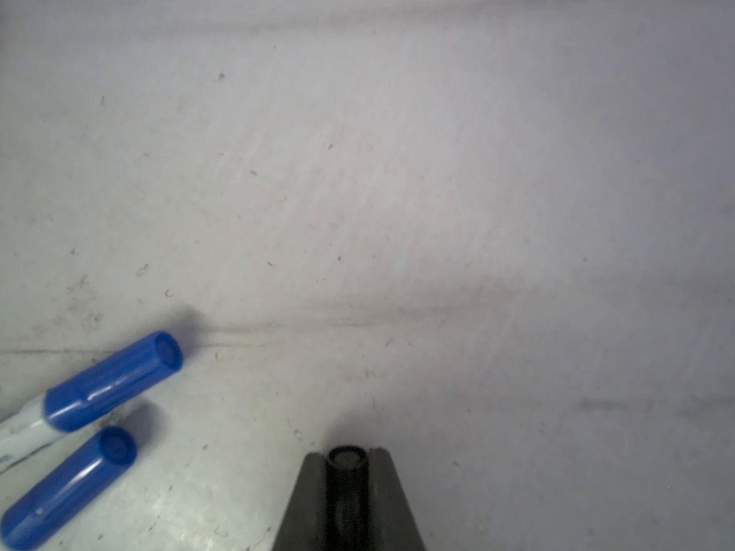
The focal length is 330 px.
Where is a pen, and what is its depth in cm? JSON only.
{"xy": [80, 401], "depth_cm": 9.2}
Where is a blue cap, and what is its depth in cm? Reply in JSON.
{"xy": [104, 458], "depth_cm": 9.2}
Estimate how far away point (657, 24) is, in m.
0.103
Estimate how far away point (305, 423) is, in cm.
10.0
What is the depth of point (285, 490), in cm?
10.0
